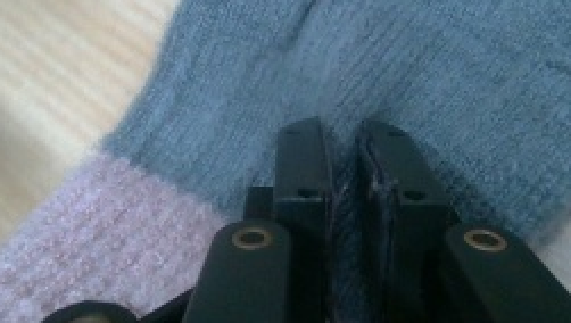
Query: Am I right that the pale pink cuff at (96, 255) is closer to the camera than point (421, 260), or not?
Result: No
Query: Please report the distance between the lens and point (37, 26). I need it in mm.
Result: 154 millimeters
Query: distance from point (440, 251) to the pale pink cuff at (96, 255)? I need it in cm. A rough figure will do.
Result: 7 centimeters
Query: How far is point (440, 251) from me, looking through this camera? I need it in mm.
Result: 70 millimeters
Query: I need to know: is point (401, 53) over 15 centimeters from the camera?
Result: No
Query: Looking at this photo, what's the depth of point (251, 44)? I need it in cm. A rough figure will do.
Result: 11 centimeters
